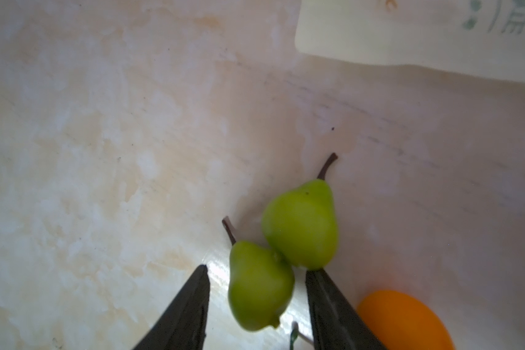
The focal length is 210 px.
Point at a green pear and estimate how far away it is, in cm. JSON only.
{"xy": [262, 276], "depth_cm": 8.3}
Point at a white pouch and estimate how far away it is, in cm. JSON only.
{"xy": [482, 28], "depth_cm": 7.6}
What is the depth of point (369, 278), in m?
0.095
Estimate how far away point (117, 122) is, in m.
0.132
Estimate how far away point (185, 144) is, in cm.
12.0
